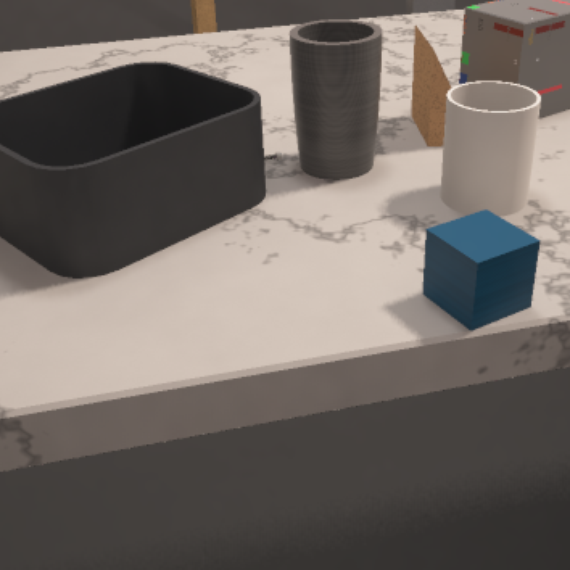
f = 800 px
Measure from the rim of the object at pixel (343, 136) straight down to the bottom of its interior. 7 cm
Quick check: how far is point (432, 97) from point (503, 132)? 10 cm
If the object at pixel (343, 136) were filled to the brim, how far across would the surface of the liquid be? 4 cm
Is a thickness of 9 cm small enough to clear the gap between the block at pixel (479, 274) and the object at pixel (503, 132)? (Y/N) N
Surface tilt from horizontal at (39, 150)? 90°
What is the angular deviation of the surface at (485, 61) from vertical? 0°
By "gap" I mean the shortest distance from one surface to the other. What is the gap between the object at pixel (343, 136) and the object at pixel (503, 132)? 4 cm
